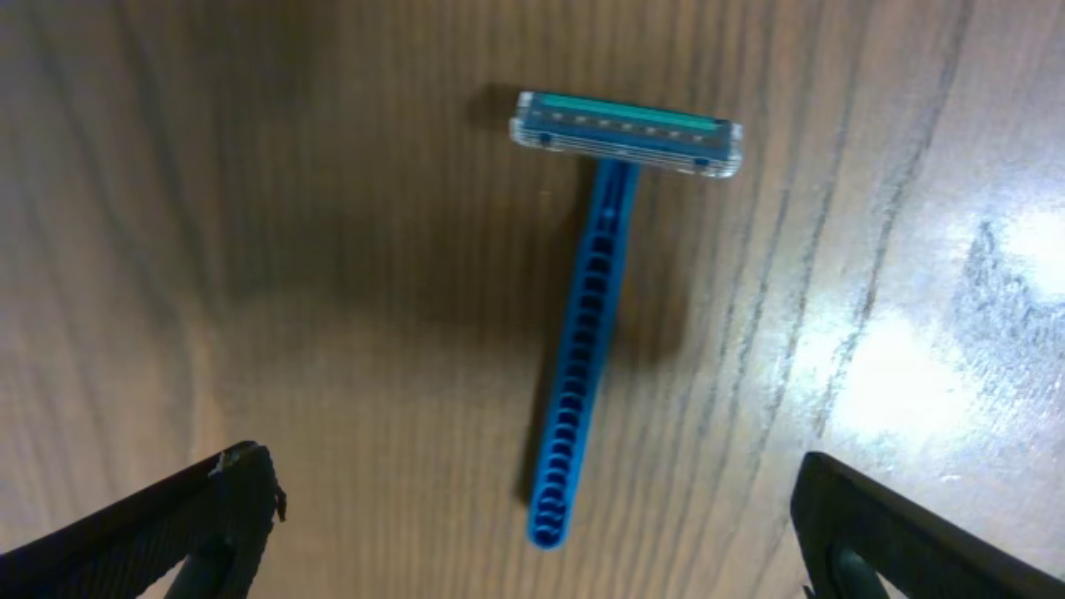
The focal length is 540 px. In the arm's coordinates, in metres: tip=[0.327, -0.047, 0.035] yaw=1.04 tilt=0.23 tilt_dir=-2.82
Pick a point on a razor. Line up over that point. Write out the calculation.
Razor: at (593, 333)
Where the gripper would land: (555, 394)
Offset right in the picture ≈ 0.008 m
Offset up in the picture ≈ 0.016 m
Picture right, in the arm's axes = (cos(yaw), sin(yaw)) = (cos(1.04), sin(1.04)) = (0.506, 0.862)
Picture up, in the arm's axes = (-sin(yaw), cos(yaw)) = (-0.862, 0.506)
Move = offset right · picture right + offset up · picture up = 0.008 · (0.506, 0.862) + 0.016 · (-0.862, 0.506) = (-0.010, 0.015) m
Goal = tip + move = (0.327, -0.047) + (-0.010, 0.015) = (0.317, -0.032) m
Length of the move = √((-0.010)² + 0.015²) = 0.018 m
Lined up before the move (within 0.02 m)? 0.018 < 0.02, so yes
